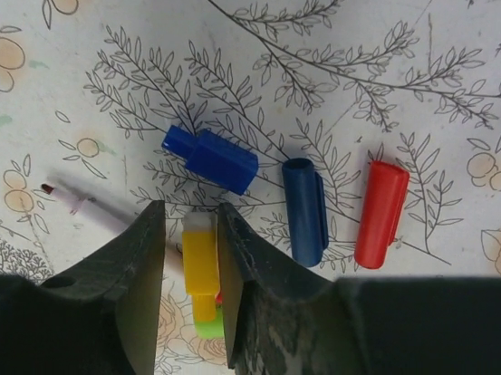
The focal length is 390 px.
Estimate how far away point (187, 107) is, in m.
0.138
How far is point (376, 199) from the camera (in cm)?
13.6
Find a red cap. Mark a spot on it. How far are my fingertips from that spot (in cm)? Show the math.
Where the fingertips would meet: at (190, 208), depth ~ 14.9 cm
Red cap: at (380, 213), depth ~ 13.7 cm
Ahead = object depth - fingertip depth = 13.7 - 14.9 = -1.2 cm
Right of the fingertips ~ 6.7 cm
Down from the fingertips ~ 0.1 cm
Distance = sqrt(ahead**2 + right**2 + down**2) = sqrt((-1.2)**2 + 6.7**2 + 0.1**2) = 6.8 cm
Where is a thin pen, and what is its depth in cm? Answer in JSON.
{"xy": [78, 201], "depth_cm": 16.0}
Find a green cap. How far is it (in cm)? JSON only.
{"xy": [208, 331], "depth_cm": 16.9}
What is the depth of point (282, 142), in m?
0.139
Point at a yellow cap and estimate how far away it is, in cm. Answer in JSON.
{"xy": [201, 261], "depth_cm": 14.3}
